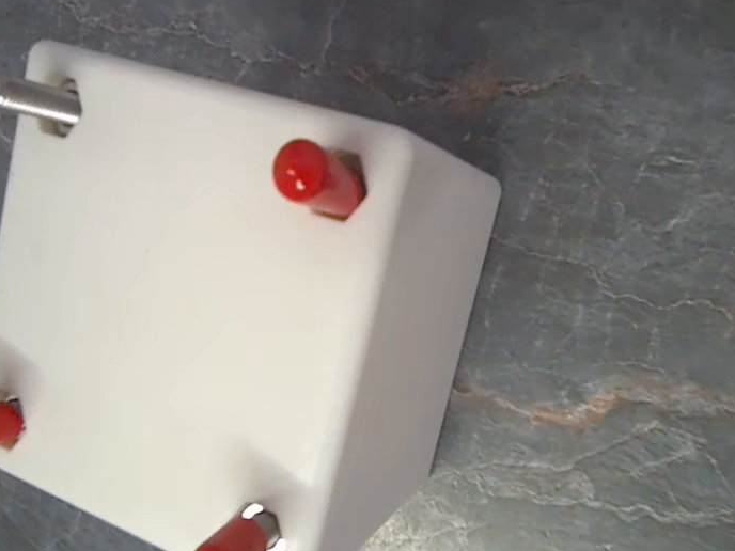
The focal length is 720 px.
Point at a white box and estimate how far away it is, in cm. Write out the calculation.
Location: (222, 343)
Opposite edges: (159, 545), (271, 96)
Span in the image = √((271 - 159)² + (545 - 96)²) = 463 px
Actual span ≈ 10.6 cm
Distance from the camera = focal length × actual span / span in the image = 720 × 10.6 / 463 = 16.5 cm
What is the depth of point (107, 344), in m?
0.182
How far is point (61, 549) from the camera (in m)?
0.333
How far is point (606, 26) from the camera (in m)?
0.242
